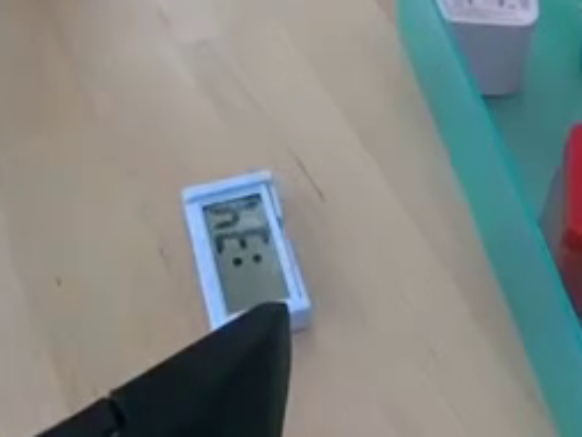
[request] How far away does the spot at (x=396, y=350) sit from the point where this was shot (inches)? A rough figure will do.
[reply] 11
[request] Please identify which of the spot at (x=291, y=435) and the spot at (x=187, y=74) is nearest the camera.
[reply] spot at (x=291, y=435)
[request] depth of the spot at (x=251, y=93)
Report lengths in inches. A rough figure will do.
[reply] 13
